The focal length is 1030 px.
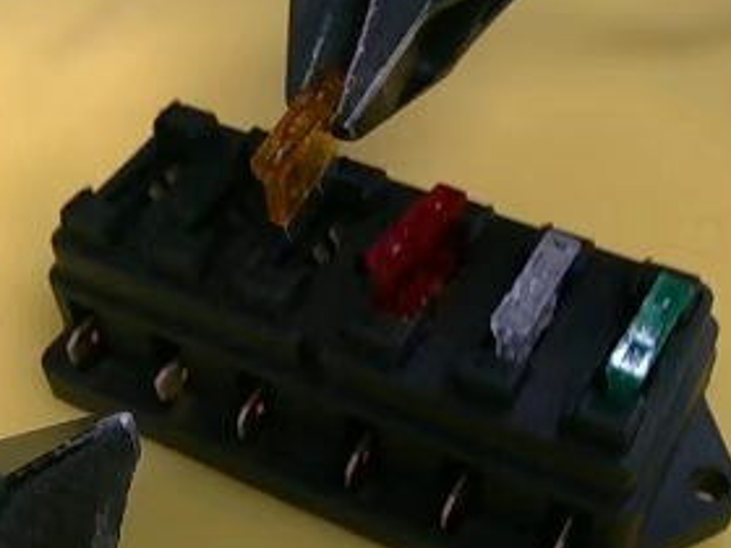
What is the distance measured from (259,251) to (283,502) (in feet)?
0.126

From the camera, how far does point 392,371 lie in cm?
13.5

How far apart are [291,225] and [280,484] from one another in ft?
0.123

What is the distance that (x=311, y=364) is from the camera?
0.142 metres

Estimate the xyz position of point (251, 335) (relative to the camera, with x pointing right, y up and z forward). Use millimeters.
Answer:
(-16, -8, 142)

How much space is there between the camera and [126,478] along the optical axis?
10.1 cm

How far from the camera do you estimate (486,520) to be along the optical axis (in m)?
0.142

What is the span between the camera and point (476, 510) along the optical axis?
5.61 inches

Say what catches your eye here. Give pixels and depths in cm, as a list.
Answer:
- fuse box (382, 361): 13.5 cm

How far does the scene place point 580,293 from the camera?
142 millimetres

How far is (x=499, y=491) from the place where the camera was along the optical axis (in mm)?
138

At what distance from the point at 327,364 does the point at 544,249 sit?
3.3cm

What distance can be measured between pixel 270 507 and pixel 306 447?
0.041 feet

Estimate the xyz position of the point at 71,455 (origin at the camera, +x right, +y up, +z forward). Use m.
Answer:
(-0.025, -0.015, 0.086)

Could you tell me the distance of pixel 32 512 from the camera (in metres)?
0.076
